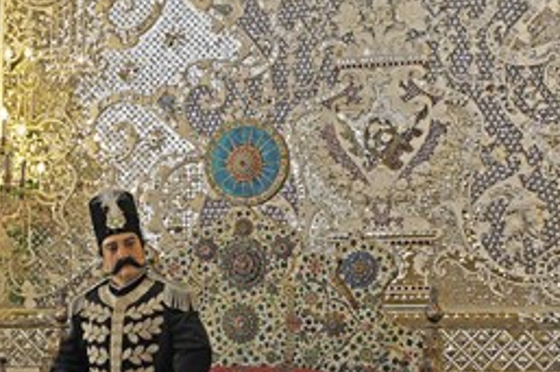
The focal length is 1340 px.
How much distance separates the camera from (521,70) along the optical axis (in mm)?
8120

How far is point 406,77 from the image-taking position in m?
8.29

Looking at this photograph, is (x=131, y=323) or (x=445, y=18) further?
(x=445, y=18)

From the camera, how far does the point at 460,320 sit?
8.00 metres

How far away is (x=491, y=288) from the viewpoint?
803cm

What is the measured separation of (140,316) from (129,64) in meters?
4.23

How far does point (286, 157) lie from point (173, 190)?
2.59ft

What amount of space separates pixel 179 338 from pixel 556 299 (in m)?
3.70

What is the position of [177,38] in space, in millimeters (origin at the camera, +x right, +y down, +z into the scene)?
(-674, -976, 8813)

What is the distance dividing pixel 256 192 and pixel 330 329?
9.90 ft

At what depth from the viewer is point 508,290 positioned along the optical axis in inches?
315

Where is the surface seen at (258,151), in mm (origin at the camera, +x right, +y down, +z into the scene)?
(-139, -223, 8552)

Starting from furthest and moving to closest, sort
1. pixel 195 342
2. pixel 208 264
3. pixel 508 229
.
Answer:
1. pixel 508 229
2. pixel 208 264
3. pixel 195 342

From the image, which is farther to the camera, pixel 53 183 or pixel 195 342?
pixel 53 183

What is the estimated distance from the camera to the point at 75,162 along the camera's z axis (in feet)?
29.4

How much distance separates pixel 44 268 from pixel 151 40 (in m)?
1.68

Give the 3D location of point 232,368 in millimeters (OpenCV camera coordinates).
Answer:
(-196, 747, 5508)

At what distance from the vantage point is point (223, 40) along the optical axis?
8712 mm

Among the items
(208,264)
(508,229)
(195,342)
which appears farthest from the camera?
(508,229)

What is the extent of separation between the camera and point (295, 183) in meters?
8.46

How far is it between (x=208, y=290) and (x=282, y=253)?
14.6 inches

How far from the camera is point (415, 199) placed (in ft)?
26.9

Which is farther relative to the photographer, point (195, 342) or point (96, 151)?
point (96, 151)
